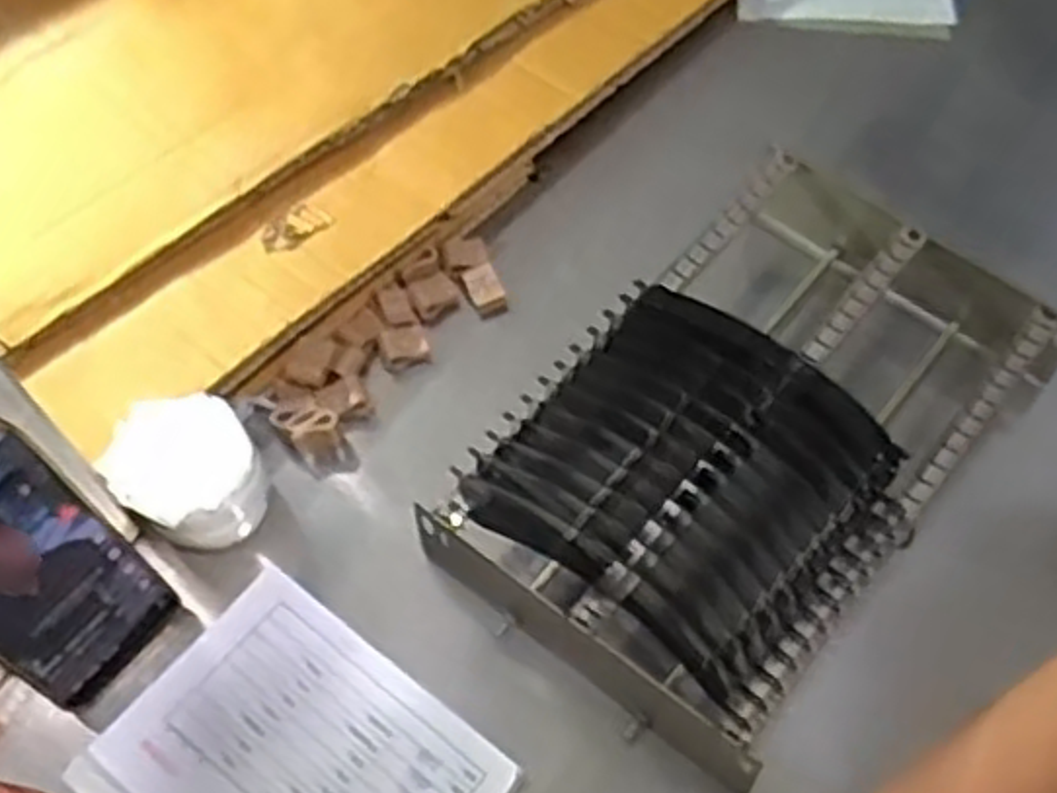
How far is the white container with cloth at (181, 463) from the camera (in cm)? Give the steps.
Edges: (97, 471), (266, 472)
True size ~ 8.8 cm
Apparent size = sqrt((266 - 97)**2 + (472 - 471)**2) = 169 px
Focal length ~ 1120 px
Distance from the camera = focal length * true size / apparent size = 1120 * 8.8 / 169 = 58.3 cm
